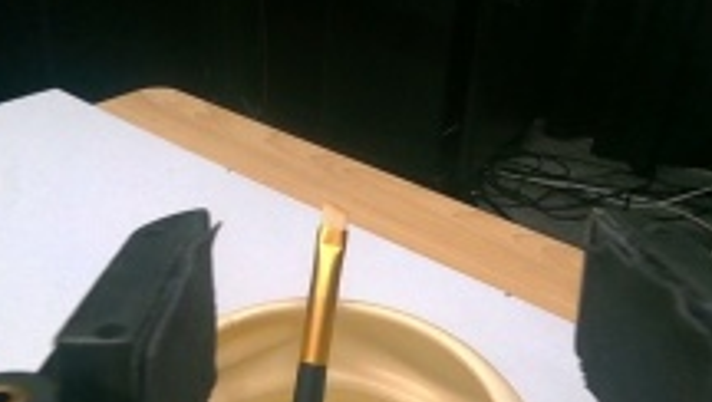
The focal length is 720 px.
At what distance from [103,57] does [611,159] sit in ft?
4.731

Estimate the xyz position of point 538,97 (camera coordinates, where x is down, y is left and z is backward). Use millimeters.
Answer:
(-306, -538, -2137)

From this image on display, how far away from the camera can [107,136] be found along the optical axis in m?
0.498

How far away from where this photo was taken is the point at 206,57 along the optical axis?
5.106 feet

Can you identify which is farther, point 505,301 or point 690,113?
point 690,113

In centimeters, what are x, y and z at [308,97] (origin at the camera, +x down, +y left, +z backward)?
(-24.3, 11.3, -168.6)

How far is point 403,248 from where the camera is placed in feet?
1.311

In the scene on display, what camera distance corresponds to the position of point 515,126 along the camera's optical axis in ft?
6.710

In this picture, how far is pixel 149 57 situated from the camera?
4.968ft

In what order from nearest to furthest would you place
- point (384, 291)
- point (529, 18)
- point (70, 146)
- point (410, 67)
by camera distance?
point (384, 291) → point (70, 146) → point (410, 67) → point (529, 18)

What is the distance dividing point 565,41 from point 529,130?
29.2cm

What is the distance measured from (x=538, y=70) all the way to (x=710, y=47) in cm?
42.7

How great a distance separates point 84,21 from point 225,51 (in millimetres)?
290

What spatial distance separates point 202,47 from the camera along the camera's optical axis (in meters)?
1.550

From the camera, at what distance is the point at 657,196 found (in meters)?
1.964

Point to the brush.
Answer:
(304, 393)

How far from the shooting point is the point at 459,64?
5.060 feet

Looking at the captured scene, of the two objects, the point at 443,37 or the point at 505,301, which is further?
the point at 443,37
